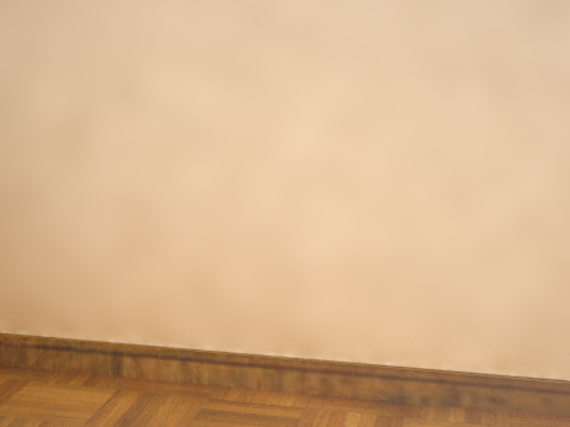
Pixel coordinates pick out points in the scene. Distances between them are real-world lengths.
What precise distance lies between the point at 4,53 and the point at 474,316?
1464mm

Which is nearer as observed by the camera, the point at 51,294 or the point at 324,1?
the point at 324,1

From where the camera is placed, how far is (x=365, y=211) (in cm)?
288

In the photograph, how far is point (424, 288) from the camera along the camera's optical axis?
2.90 m

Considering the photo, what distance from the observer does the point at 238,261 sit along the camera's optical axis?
9.76ft

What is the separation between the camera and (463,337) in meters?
2.90

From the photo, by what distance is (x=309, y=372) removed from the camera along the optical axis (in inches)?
118

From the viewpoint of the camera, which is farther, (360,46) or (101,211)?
(101,211)

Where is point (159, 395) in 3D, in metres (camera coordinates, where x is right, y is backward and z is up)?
(-0.34, -2.96, -0.50)

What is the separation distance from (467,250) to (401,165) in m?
0.27

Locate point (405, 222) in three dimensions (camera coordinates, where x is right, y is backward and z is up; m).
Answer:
(0.31, -2.87, -0.02)

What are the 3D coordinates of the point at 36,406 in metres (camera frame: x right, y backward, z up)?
(-0.66, -2.86, -0.51)

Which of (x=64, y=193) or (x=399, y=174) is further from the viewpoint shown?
(x=64, y=193)

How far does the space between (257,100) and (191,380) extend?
2.67 ft

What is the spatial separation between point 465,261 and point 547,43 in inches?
23.0

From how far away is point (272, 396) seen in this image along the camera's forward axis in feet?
9.76

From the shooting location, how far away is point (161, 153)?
2.96 meters

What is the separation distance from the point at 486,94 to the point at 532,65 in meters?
0.13

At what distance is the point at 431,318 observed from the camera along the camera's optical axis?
2908 millimetres

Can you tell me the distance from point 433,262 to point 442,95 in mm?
435

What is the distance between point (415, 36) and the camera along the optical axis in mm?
2773
